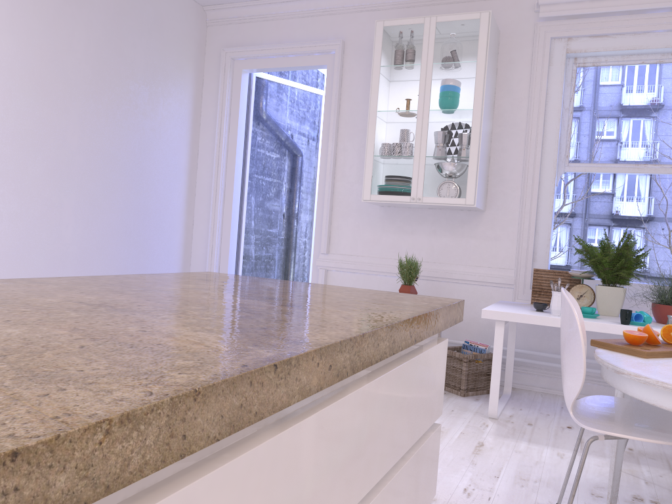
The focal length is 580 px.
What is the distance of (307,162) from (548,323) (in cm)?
332

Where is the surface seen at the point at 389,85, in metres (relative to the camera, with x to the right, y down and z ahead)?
(0.38, -1.18, 4.15)

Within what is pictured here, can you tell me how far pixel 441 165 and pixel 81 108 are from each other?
2536 millimetres

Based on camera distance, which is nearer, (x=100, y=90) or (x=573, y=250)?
(x=100, y=90)

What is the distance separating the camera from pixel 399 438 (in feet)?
2.79

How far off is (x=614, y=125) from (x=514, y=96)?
0.71 metres

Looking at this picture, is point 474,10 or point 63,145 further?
point 474,10

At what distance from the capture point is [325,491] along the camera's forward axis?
2.00ft

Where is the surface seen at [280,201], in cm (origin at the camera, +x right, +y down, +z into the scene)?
(-54, -49, 565)

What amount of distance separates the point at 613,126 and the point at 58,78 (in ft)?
12.5

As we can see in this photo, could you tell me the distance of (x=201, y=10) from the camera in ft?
17.0

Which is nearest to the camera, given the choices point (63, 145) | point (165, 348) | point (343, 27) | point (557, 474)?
point (165, 348)

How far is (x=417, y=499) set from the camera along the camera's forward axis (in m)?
0.98

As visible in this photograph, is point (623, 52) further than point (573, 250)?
No

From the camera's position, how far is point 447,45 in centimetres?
398

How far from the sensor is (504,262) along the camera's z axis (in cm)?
420

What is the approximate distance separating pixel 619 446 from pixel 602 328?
36.9 inches

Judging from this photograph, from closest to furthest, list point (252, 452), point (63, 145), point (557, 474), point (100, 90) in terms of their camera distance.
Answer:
1. point (252, 452)
2. point (557, 474)
3. point (63, 145)
4. point (100, 90)

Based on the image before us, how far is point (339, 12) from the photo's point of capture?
4733mm

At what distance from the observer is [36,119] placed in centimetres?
375

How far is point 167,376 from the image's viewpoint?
418 mm

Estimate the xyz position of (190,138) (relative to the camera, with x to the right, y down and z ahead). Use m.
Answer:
(-1.29, -1.01, 5.17)

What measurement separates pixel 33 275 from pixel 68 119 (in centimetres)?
108
